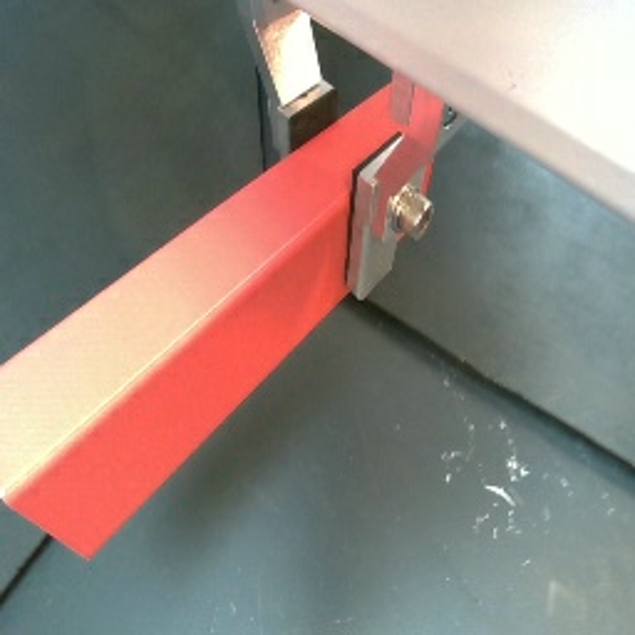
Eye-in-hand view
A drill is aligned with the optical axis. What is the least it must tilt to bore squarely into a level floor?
approx. 37 deg

